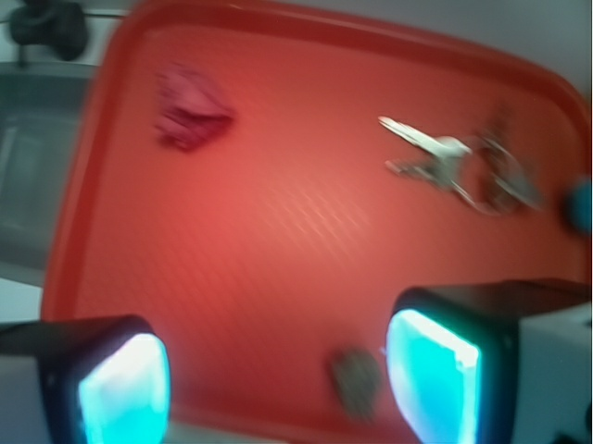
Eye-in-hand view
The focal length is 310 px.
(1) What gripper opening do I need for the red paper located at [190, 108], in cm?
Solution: 5.3
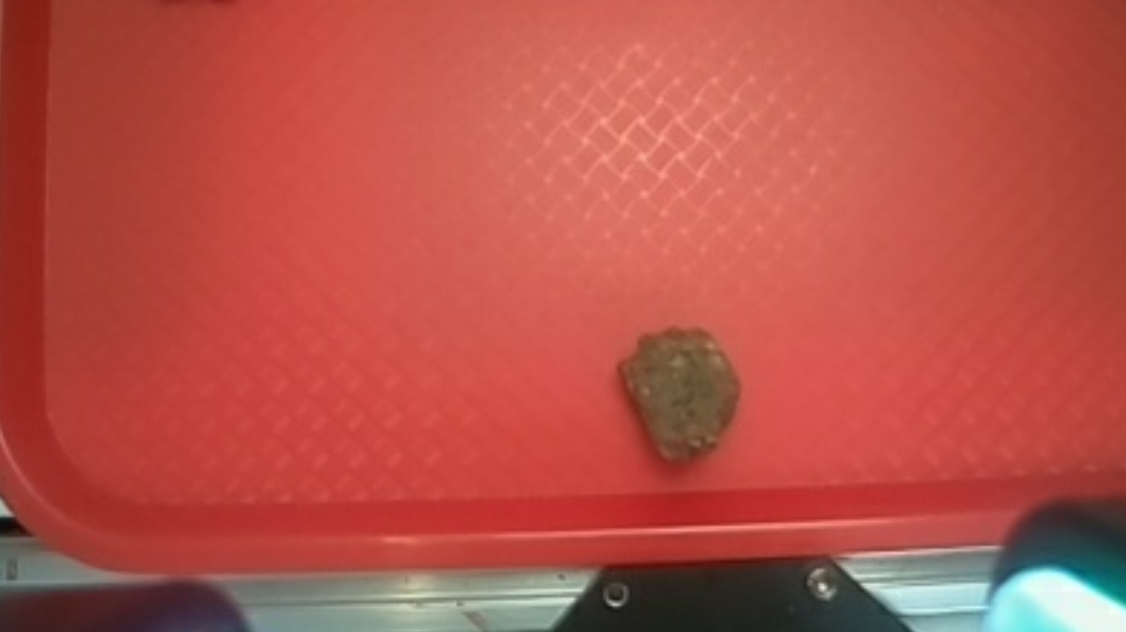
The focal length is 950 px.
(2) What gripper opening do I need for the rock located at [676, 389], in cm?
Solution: 3.2
